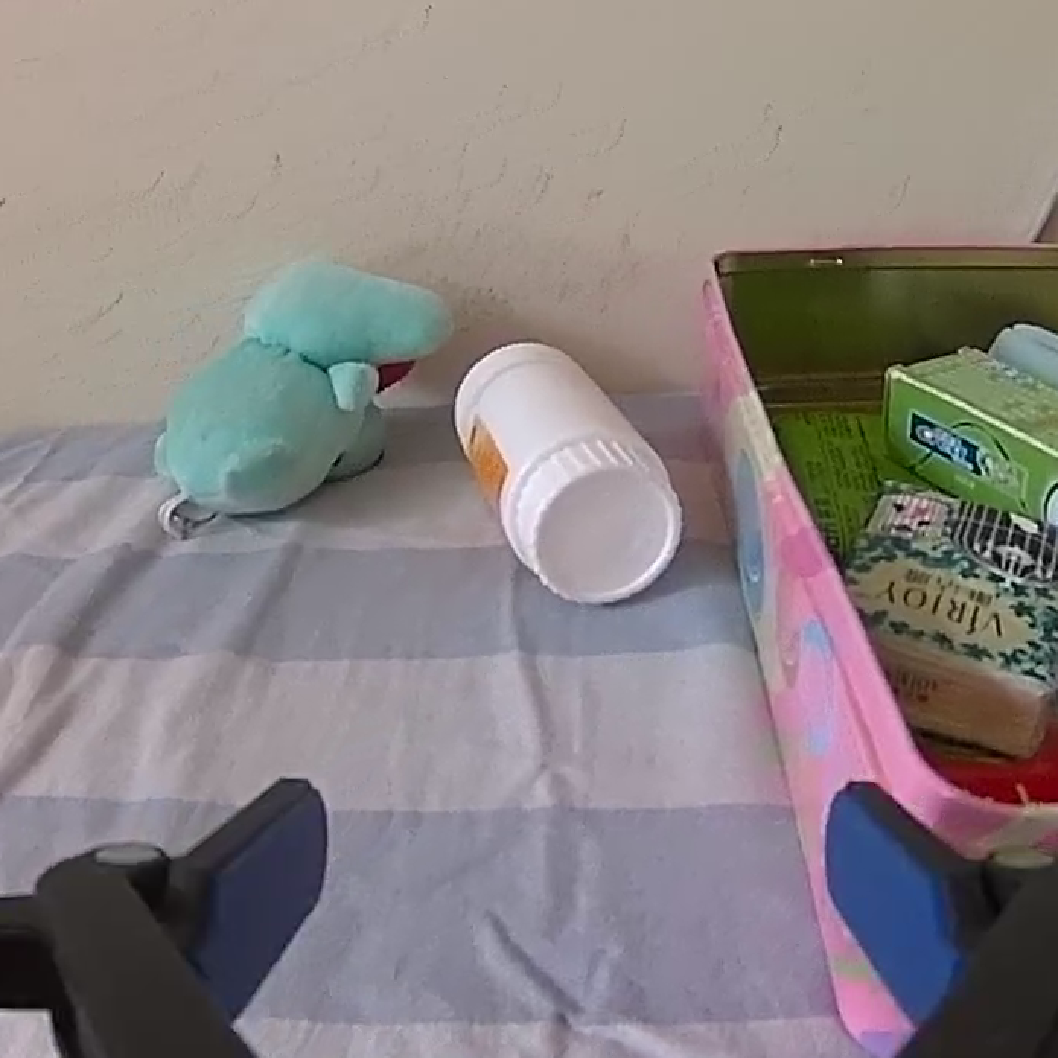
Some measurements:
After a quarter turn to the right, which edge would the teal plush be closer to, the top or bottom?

top

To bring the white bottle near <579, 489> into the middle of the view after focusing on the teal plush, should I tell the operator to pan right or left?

right

